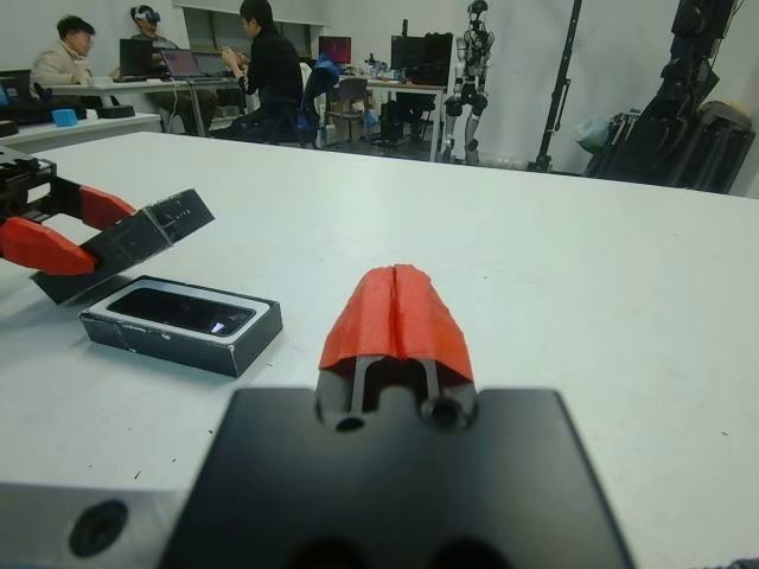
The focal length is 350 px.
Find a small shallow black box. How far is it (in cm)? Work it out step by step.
Location: (228, 355)
Edges: (92, 306), (270, 342)
Size in the image = sqrt((270 - 92)**2 + (342 - 306)**2) = 182 px
Real size ~ 10.5 cm
Distance = focal length * real size / size in the image = 350 * 10.5 / 182 = 20.2 cm
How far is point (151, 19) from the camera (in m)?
2.984
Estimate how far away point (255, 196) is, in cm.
45.0
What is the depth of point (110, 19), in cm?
276.7
